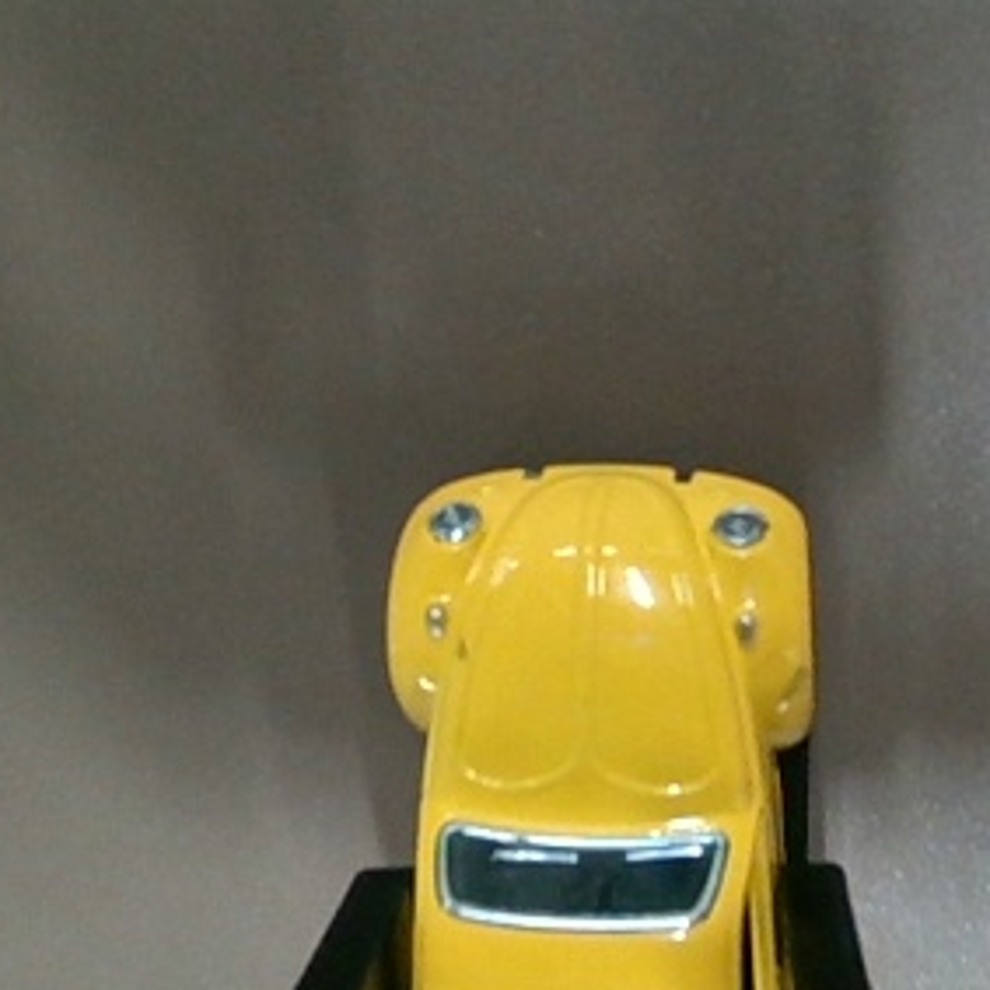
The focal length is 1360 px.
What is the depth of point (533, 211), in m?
0.153
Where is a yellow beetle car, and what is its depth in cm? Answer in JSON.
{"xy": [599, 648], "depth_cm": 12.9}
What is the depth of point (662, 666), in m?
0.129
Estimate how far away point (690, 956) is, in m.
0.122
